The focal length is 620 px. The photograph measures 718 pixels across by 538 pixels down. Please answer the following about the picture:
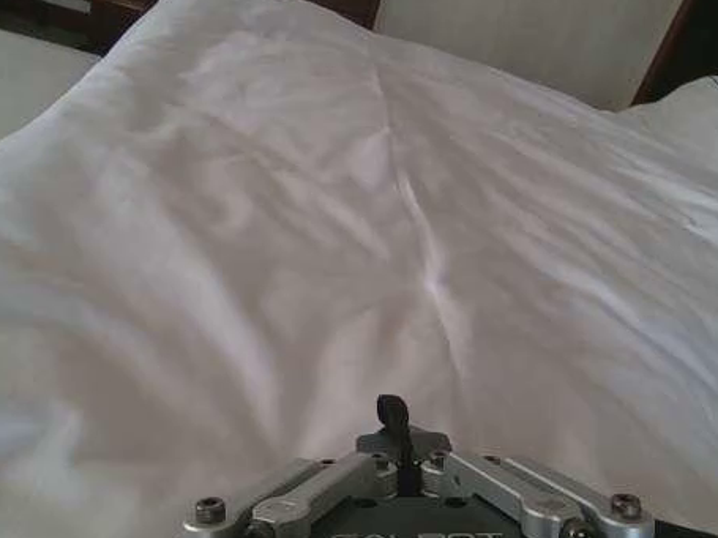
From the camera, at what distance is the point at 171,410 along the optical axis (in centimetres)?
24.3

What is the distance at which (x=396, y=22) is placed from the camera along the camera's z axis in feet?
10.518

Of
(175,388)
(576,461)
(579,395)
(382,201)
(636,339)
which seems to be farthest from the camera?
(382,201)

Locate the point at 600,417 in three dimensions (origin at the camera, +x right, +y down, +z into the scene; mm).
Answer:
(128, 79, 325)

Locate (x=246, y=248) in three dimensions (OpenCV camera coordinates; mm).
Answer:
(-64, -12, 360)

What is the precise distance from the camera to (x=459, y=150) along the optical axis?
2.227 feet

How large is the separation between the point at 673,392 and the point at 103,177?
375mm

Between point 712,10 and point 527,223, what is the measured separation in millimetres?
3278

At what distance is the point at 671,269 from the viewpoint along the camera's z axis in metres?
0.545

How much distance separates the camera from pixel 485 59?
130.53 inches

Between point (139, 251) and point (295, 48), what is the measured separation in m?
0.609

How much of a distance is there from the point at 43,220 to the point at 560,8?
3.399 meters

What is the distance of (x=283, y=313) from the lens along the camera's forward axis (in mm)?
317

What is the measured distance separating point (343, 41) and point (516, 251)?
2.334 feet

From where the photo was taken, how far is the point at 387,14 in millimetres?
3186

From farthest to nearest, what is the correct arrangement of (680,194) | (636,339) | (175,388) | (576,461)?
(680,194), (636,339), (576,461), (175,388)

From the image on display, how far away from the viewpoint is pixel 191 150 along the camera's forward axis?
1.554ft

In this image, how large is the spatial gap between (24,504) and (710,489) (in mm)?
316

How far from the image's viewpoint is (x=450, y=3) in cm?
318.5

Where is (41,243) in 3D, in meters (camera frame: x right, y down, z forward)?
(-0.158, -0.013, 0.312)

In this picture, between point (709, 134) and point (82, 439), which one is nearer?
point (82, 439)

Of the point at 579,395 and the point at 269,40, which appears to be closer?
the point at 579,395

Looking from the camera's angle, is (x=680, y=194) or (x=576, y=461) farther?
(x=680, y=194)
